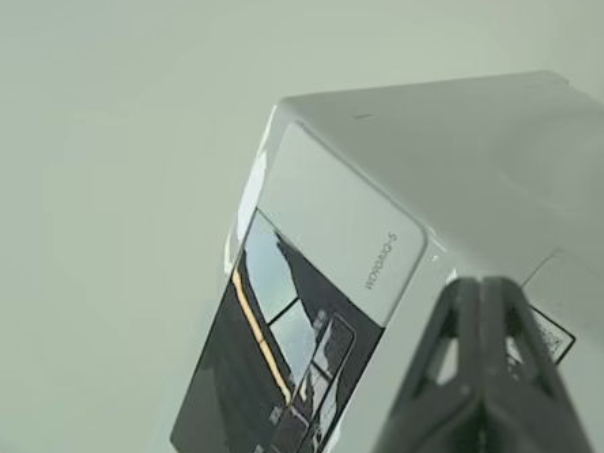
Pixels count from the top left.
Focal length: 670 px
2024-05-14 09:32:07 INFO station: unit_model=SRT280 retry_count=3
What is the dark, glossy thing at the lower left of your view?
It looks like the control panel of an appliance.
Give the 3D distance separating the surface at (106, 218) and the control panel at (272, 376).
About 96.4 cm apart.
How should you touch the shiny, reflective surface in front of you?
Lightly, to avoid scratching it.
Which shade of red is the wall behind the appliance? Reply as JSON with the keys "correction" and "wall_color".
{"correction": "The wall is not red.", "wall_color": "pale greenish white"}
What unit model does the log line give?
SRT280
